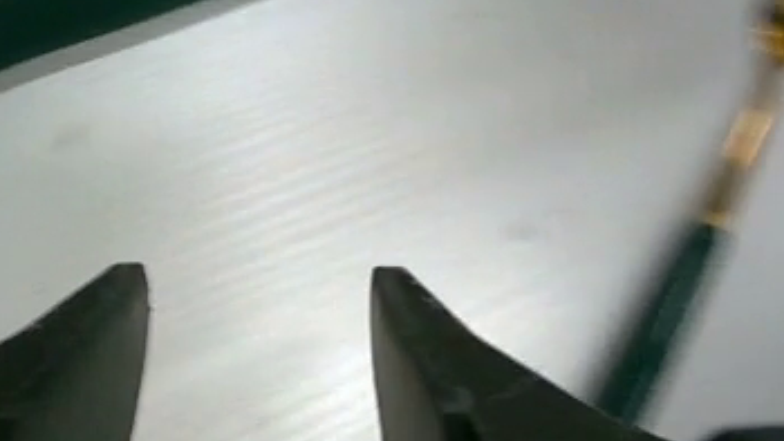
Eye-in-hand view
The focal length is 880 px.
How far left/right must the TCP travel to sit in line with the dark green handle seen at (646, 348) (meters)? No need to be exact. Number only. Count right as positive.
0.10
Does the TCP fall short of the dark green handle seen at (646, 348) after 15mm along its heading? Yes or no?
Yes
